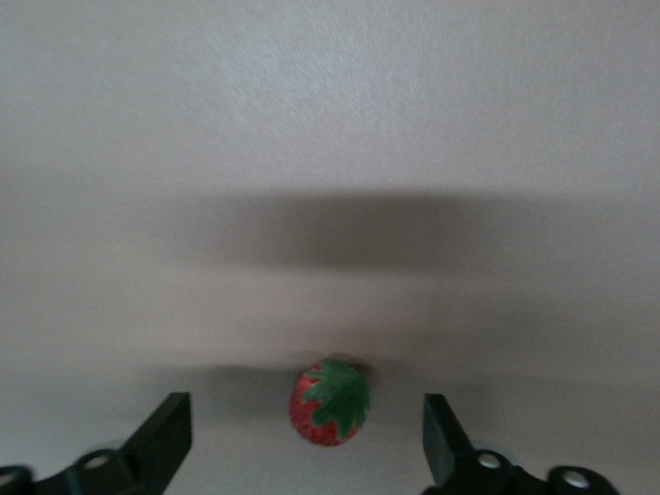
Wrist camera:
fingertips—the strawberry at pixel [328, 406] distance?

19 mm

